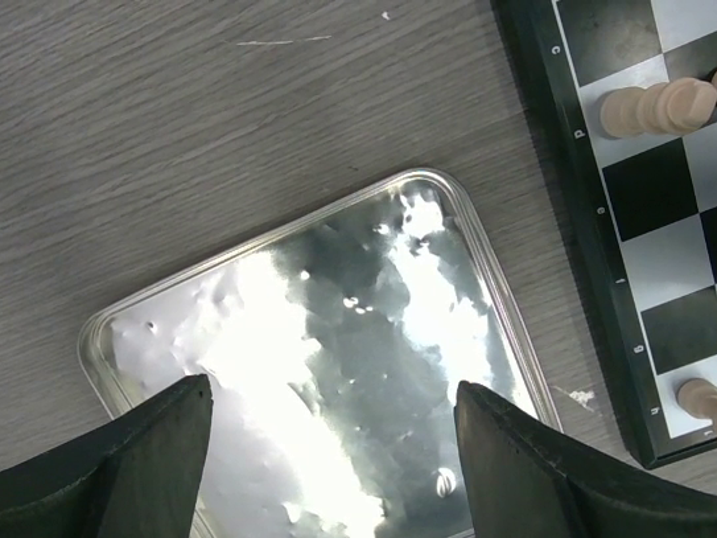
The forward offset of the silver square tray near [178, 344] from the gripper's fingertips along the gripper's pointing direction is 8 cm.
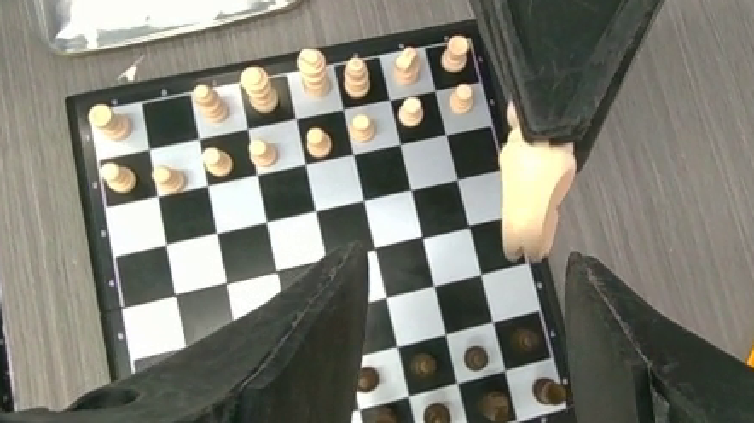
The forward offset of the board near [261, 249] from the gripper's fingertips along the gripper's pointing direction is 18 cm.
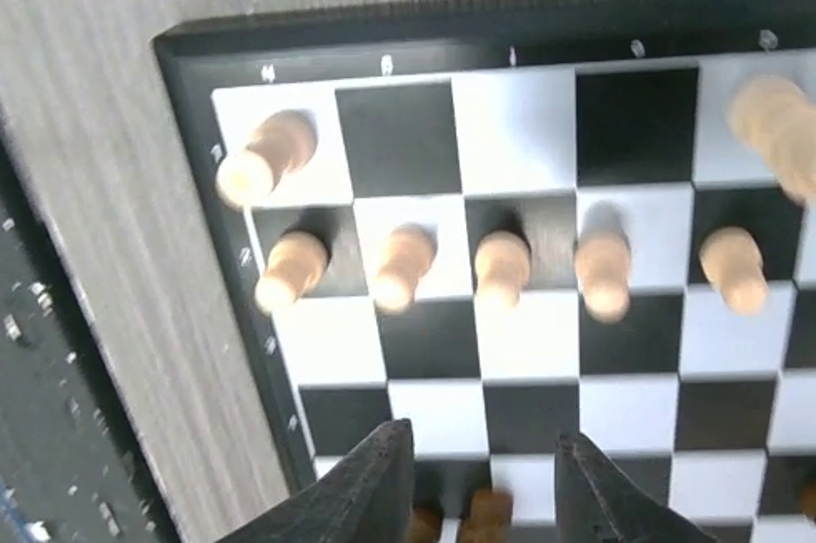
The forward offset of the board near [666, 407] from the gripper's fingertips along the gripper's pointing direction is 6 cm.
